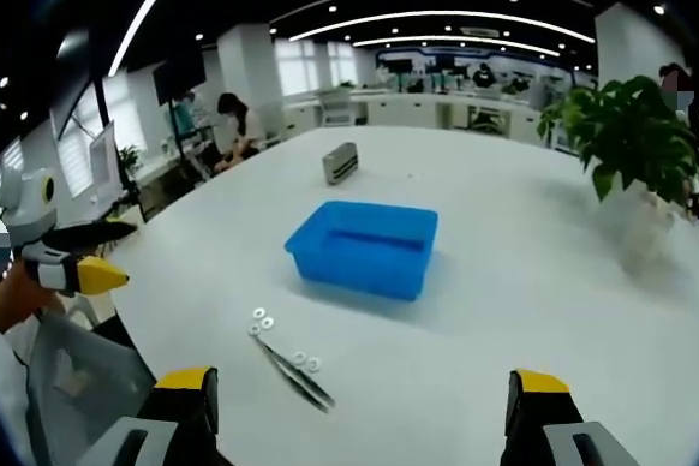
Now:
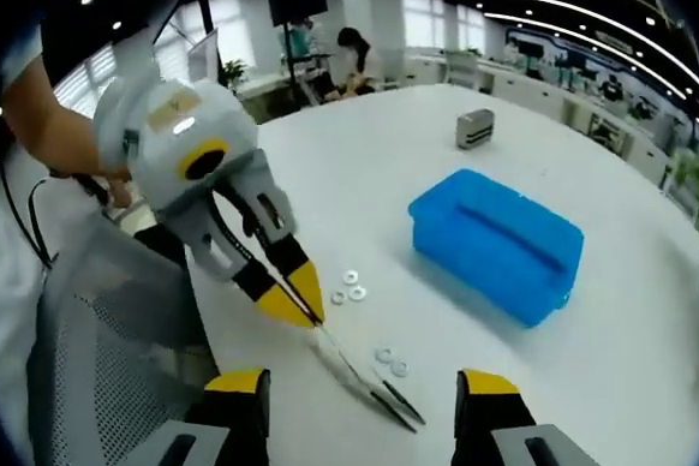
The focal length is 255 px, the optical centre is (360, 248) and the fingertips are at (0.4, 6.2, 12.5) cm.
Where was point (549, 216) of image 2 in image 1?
[406, 211]
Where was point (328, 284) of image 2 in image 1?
[243, 323]
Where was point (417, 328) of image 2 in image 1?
[318, 333]
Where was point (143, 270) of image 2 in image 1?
[104, 357]
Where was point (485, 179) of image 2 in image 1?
[347, 203]
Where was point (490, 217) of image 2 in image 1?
[357, 232]
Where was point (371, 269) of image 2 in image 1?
[273, 302]
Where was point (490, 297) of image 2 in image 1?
[371, 291]
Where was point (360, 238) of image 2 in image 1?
[259, 282]
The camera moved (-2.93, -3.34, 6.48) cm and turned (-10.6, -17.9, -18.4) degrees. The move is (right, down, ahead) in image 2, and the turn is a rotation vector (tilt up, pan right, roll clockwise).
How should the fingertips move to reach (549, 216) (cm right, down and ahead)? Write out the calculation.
Match in image 1: (406, 211)
Lens distortion: too large to triangulate
Estimated depth ≈ 22.3 cm
Right of the camera ≈ 20.8 cm
Down from the camera ≈ -3.5 cm
Offset = (right, down, depth) - fingertips = (20.8, -3.5, 22.3) - (0.4, 6.2, 12.5) = (20.4, -9.7, 9.8) cm
Between the fingers? no
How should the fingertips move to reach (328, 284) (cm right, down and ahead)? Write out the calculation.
Match in image 1: (243, 323)
Lens distortion: too large to triangulate
Estimated depth ≈ 24.6 cm
Right of the camera = (x - centre x) · depth / focal length = (328 - 360) · 24.6 / 255 = -3.1 cm
Down from the camera = (y - centre y) · depth / focal length = (284 - 248) · 24.6 / 255 = 3.5 cm
Offset = (right, down, depth) - fingertips = (-3.1, 3.5, 24.6) - (0.4, 6.2, 12.5) = (-3.5, -2.7, 12.1) cm
Between the fingers? no
